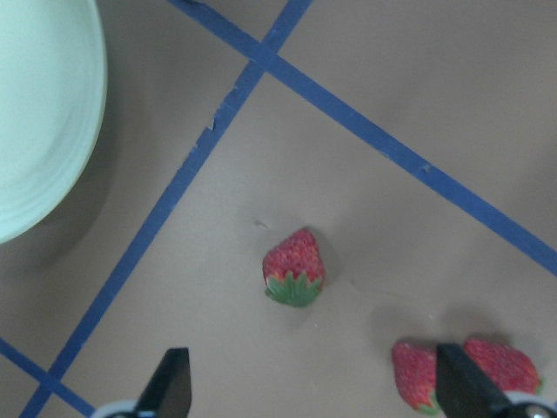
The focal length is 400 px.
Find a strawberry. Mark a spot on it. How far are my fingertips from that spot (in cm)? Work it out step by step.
Where the fingertips would meet: pixel (310, 356), depth ~ 16.0 cm
Strawberry: pixel (292, 266), depth ~ 19.1 cm
Forward = object depth - fingertip depth = 19.1 - 16.0 = 3.1 cm
Right of the fingertips ~ -0.6 cm
Down from the fingertips ~ -3.2 cm
Straight-line distance = sqrt(forward**2 + right**2 + down**2) = sqrt(3.1**2 + (-0.6)**2 + (-3.2)**2) = 4.5 cm
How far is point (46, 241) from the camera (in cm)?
23.3
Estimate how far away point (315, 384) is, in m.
0.23
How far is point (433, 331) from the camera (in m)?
0.21
